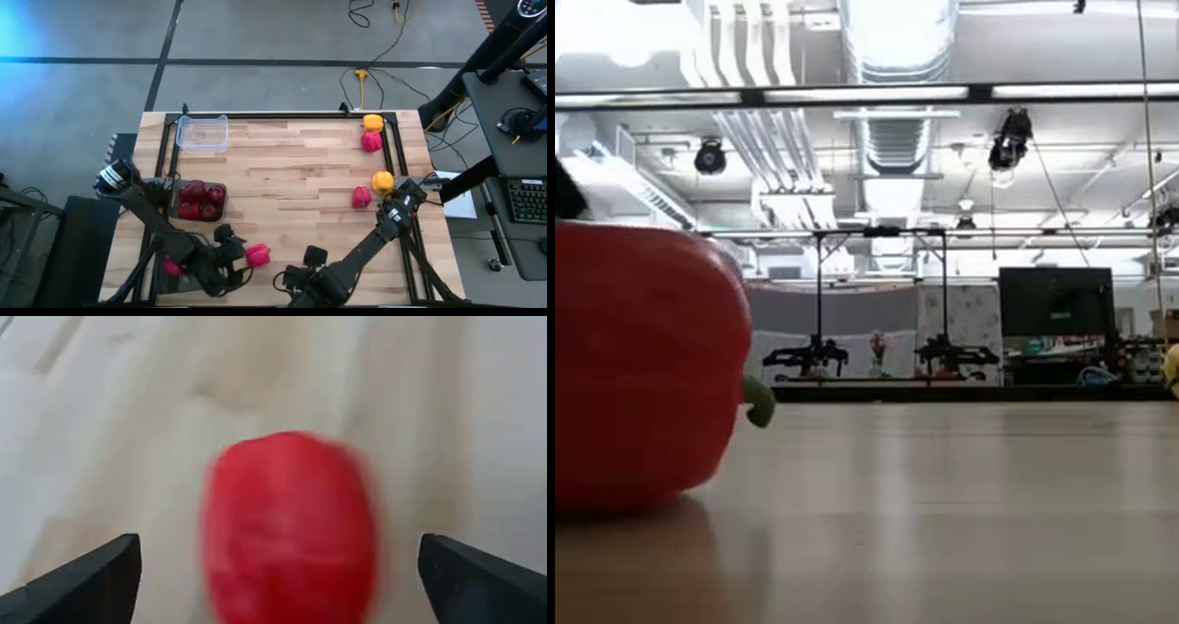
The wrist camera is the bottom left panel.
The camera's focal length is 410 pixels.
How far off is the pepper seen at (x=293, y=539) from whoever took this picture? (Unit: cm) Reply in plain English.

The z-distance from the camera to the pepper seen at (x=293, y=539) is 16.2 cm.

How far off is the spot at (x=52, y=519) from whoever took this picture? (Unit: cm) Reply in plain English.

The z-distance from the camera to the spot at (x=52, y=519) is 20.3 cm.

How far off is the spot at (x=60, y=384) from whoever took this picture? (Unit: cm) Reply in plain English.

The z-distance from the camera to the spot at (x=60, y=384) is 24.0 cm.

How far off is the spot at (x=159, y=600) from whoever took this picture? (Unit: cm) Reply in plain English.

The z-distance from the camera to the spot at (x=159, y=600) is 19.1 cm.

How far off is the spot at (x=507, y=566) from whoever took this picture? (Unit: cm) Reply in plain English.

The z-distance from the camera to the spot at (x=507, y=566) is 8.7 cm.

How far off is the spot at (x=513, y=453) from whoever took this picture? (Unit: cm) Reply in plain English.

The z-distance from the camera to the spot at (x=513, y=453) is 24.8 cm.

